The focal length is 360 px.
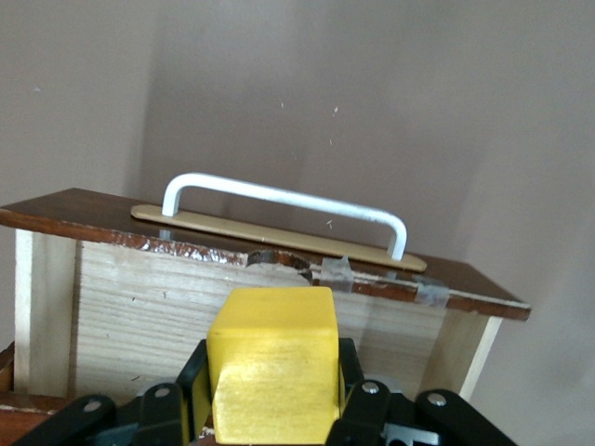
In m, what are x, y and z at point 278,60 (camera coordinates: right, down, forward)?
(-0.021, -0.160, 0.349)

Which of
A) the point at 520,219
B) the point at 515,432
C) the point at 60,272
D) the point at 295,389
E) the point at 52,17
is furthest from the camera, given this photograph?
the point at 515,432

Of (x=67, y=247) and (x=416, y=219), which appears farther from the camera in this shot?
(x=416, y=219)

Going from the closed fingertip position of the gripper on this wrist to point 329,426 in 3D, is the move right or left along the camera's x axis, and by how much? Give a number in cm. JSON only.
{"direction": "right", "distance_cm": 2.2}

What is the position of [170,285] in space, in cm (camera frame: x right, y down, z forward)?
(-10.0, 4.7, 27.8)

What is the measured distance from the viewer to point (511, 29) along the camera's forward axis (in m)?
0.35

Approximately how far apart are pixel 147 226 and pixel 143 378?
0.16 metres

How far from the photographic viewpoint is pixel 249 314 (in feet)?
0.50

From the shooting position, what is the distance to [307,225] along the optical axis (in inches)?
15.84

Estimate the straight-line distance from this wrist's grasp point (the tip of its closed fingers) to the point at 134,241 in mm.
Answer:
102

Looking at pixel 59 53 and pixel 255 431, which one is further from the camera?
pixel 59 53

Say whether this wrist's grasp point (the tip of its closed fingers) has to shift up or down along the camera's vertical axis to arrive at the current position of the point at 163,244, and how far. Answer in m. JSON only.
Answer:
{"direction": "up", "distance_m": 0.048}

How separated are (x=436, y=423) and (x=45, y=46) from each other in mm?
426

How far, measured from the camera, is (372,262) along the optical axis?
0.806ft

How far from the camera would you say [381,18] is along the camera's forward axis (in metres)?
0.34

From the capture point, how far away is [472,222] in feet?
1.35

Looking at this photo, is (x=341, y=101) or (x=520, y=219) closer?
(x=341, y=101)

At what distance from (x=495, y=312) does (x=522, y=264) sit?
24.6 cm

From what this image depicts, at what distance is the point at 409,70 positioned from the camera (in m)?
0.36

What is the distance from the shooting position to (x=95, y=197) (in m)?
0.25

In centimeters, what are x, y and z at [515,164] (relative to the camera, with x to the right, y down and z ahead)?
(23.8, -6.6, 39.4)

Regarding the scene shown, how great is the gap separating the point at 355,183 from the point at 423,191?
0.253ft

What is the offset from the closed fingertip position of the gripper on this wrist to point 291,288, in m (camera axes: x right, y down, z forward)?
(0.007, -0.027, 0.018)

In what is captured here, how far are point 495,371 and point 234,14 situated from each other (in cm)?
53.0

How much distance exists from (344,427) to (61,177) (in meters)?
0.40

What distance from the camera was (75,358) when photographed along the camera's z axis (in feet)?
0.96

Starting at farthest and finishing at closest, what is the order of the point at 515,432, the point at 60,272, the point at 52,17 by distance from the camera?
the point at 515,432 > the point at 52,17 > the point at 60,272
